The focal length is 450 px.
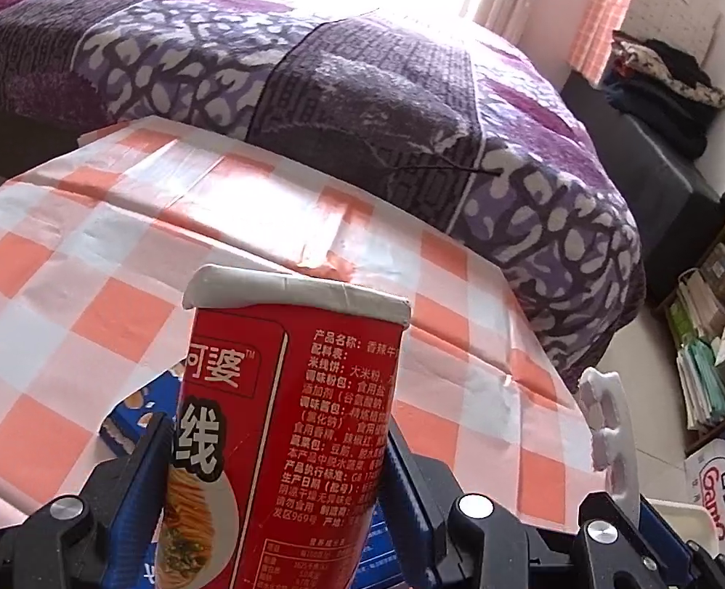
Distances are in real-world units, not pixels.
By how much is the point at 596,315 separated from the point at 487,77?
0.51 meters

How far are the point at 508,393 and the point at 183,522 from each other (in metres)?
0.32

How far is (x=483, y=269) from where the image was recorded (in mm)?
480

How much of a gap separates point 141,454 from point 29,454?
18.4cm

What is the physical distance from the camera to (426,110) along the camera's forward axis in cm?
49.9

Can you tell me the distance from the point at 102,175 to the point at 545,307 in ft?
1.70

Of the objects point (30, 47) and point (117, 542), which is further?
point (30, 47)

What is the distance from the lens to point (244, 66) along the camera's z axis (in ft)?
1.55

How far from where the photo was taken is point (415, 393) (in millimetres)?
325

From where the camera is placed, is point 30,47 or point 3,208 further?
point 30,47

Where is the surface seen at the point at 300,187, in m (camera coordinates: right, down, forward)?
(-0.061, -0.110, 0.447)

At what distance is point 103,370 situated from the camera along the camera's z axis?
24.5 cm

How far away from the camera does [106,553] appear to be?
0.06 metres

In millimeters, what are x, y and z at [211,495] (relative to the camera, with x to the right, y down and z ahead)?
(-31, 43, 84)

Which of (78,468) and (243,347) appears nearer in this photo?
(243,347)

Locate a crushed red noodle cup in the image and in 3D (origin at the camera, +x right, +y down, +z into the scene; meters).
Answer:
[281, 456], at (-0.016, 0.033, 0.086)

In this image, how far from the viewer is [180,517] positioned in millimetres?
85

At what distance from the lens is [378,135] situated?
487mm
